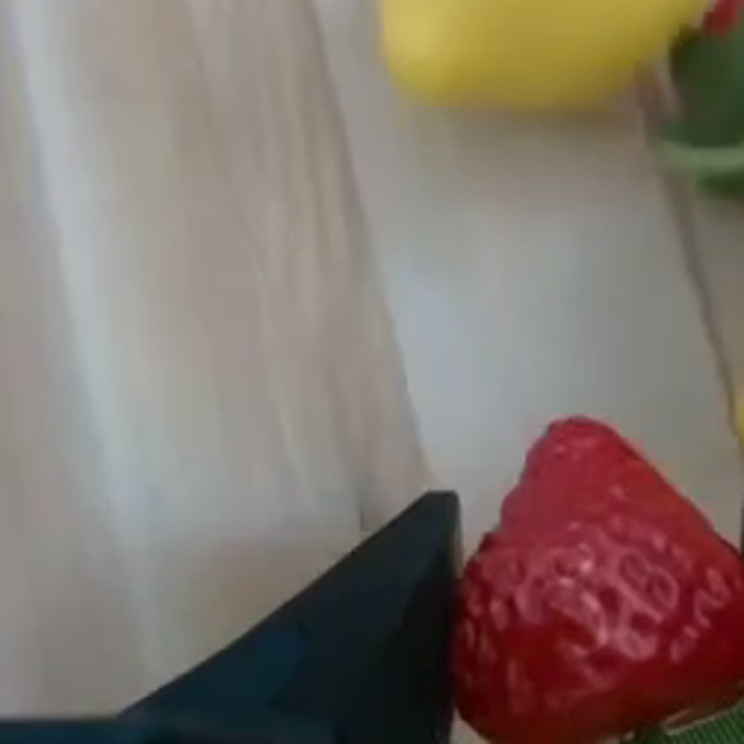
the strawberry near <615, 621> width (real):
1.1 inches
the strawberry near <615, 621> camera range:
3.2 inches
